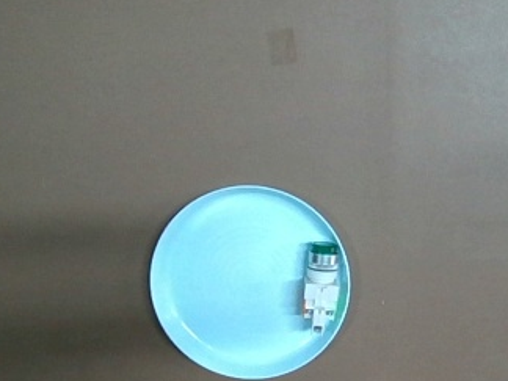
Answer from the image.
- estimated width of the blue plate: 187 mm.
- line length the white-and-green component @ (320, 287) to the blue plate @ (224, 281): 95 mm.
- distance from camera to the blue plate: 576 mm.
